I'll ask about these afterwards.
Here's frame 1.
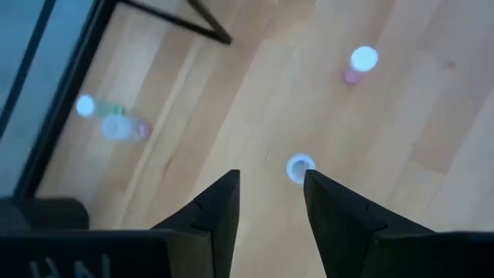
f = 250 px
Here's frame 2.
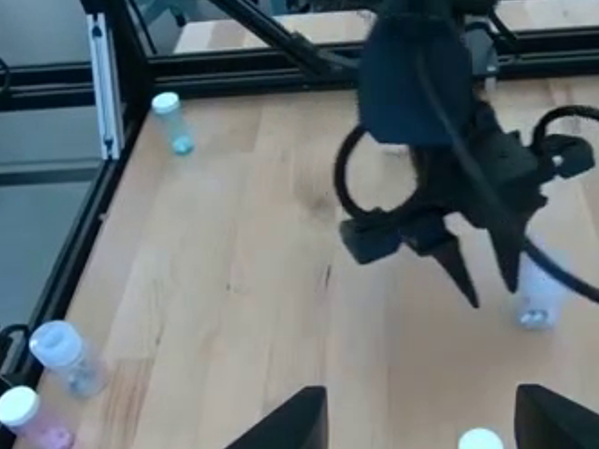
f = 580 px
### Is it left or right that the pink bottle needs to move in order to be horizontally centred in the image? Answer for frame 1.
left

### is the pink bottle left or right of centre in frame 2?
left

